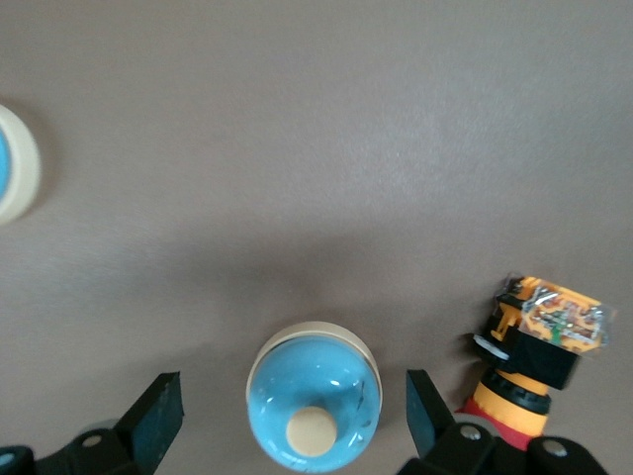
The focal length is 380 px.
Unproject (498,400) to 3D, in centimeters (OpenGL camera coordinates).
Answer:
(7.4, -6.7, -15.7)

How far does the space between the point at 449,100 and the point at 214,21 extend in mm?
114

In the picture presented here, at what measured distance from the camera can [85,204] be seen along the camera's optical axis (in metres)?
0.187

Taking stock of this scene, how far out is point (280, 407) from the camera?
5.92 inches

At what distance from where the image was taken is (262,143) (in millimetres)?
179

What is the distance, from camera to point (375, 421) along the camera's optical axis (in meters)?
0.158

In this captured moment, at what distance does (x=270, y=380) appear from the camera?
0.505ft

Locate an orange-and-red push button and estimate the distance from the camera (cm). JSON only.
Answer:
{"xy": [538, 341], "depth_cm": 15.1}

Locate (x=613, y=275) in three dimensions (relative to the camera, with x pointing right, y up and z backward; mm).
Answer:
(135, -17, -173)

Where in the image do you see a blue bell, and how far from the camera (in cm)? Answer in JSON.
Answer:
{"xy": [314, 406], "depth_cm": 14.9}

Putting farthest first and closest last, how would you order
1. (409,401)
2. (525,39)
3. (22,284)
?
(22,284) > (525,39) > (409,401)

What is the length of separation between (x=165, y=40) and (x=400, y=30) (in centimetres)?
10.9

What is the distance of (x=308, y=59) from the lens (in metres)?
0.175

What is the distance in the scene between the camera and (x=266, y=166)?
18.0 cm

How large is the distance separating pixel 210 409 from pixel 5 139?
0.521ft

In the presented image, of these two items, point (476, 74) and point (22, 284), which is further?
point (22, 284)

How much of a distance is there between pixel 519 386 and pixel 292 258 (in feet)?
0.364

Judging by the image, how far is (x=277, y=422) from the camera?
151mm
